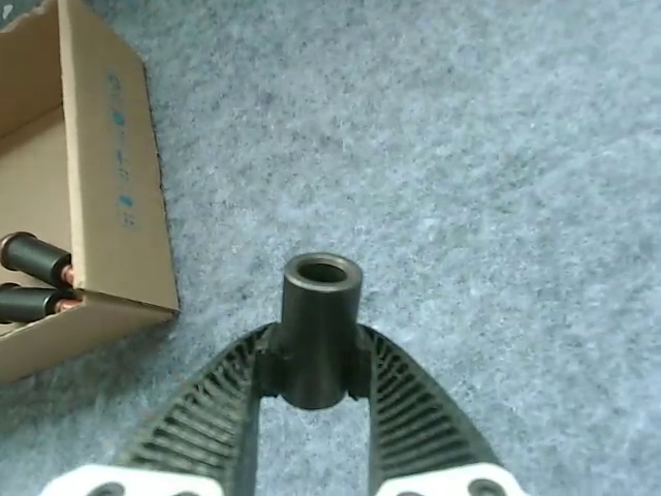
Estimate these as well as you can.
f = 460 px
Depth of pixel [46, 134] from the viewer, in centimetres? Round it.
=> 27 cm.
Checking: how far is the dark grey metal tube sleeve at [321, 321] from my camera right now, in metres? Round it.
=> 0.10 m.
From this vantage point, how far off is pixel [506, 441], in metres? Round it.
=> 0.15 m.
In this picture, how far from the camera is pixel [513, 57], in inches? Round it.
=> 7 in.
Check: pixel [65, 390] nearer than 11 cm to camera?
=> No.
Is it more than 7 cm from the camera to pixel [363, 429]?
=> Yes.
